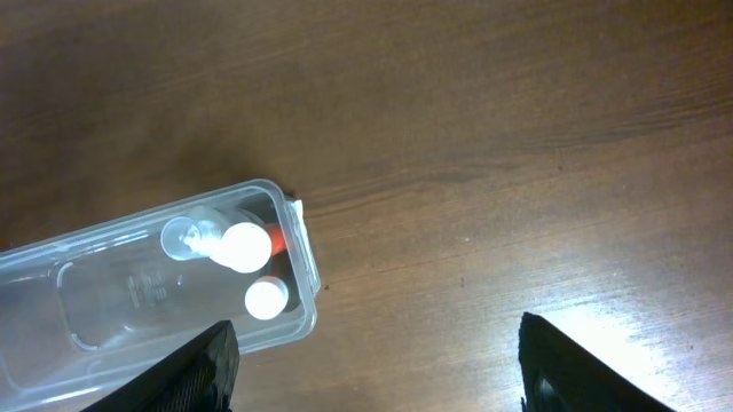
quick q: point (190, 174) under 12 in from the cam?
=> No
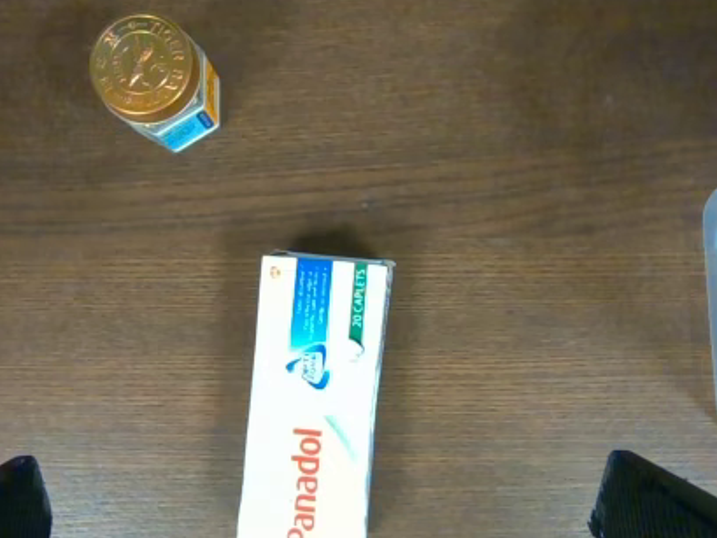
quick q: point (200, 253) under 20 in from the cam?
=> Yes
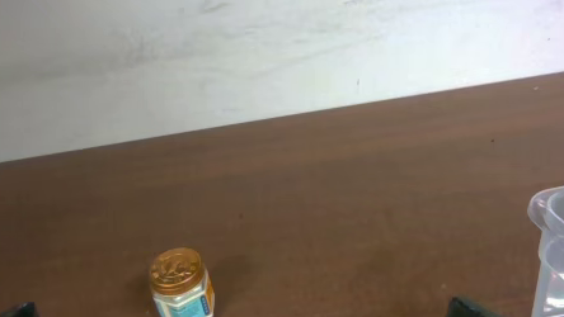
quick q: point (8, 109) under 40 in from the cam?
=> Yes
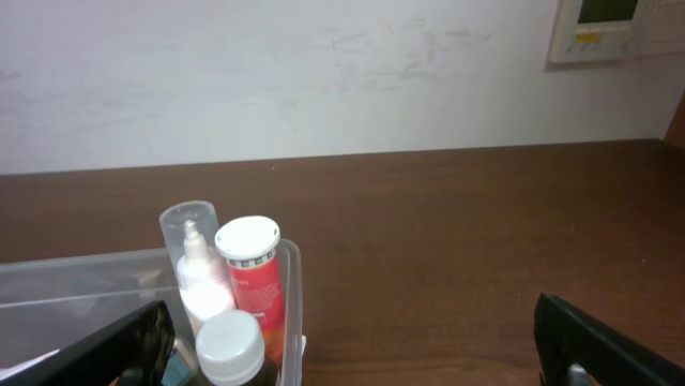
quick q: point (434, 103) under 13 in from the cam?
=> No
